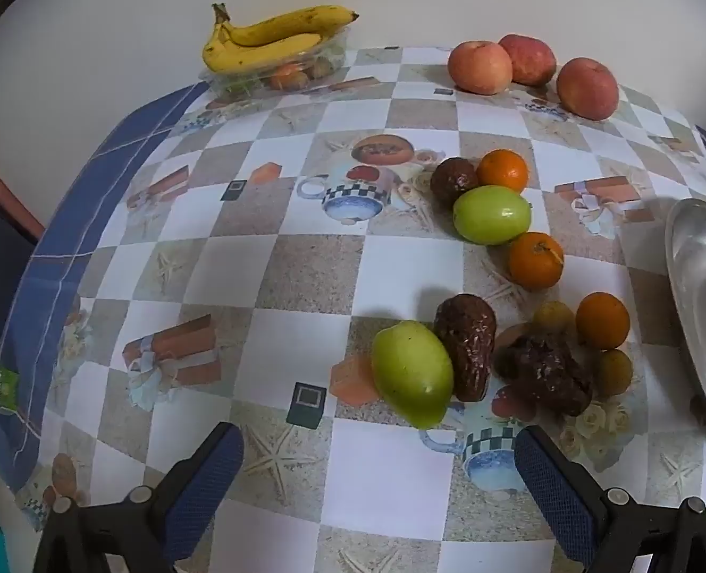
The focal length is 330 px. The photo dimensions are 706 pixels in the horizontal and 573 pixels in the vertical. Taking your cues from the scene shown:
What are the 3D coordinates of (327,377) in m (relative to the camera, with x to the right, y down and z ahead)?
(-0.015, 0.051, 0.179)

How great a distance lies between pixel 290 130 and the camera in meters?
0.301

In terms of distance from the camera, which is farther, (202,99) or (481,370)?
(202,99)

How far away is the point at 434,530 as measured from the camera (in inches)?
5.05

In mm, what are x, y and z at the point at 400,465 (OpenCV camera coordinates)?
(23, 92, 149)

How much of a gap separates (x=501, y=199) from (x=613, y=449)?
0.545 feet

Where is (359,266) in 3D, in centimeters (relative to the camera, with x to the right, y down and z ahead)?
(0.4, -1.3, 21.2)

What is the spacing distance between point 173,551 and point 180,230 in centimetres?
26.8

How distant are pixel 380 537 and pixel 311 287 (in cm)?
15.5

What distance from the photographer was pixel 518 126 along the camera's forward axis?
0.256 m

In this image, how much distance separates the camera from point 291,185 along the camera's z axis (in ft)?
0.858

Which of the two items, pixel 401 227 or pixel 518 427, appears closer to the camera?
pixel 518 427

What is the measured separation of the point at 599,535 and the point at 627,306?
0.189 meters

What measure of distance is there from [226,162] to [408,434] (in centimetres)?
29.4

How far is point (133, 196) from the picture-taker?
0.315 m

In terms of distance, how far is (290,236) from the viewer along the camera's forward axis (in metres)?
0.235

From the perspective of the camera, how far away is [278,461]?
0.523ft

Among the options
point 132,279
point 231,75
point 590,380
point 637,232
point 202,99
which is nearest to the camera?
point 590,380

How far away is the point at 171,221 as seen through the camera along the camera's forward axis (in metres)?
0.273

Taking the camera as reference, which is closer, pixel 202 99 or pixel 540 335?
pixel 540 335

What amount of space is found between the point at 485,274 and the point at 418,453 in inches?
4.56

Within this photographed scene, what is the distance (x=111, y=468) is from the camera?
16.9cm

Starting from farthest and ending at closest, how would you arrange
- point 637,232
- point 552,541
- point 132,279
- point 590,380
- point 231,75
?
point 231,75, point 132,279, point 637,232, point 590,380, point 552,541
